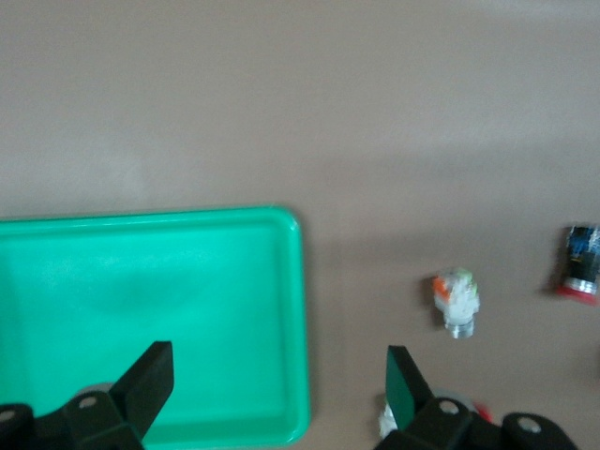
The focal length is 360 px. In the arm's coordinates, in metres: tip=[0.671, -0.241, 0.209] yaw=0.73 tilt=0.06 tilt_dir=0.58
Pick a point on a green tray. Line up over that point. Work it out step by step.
Green tray: at (95, 288)
Going straight down, the gripper lands at: (280, 271)
Gap right in the image ≈ -0.188 m
Gap up in the image ≈ -0.014 m
Image right, in the arm's axes = (cos(yaw), sin(yaw)) = (cos(0.73), sin(0.73)) = (0.745, 0.667)
Image up, in the arm's axes = (-sin(yaw), cos(yaw)) = (-0.667, 0.745)
Move = gap right × image right + gap up × image up = -0.188 × (0.745, 0.667) + (-0.014) × (-0.667, 0.745) = (-0.131, -0.136) m
Target = tip + move = (0.671, -0.241) + (-0.131, -0.136) = (0.540, -0.377) m
Length of the move = √((-0.131)² + (-0.136)²) = 0.189 m
Already lined up (within 0.02 m)? 0.189 ≥ 0.02, so no
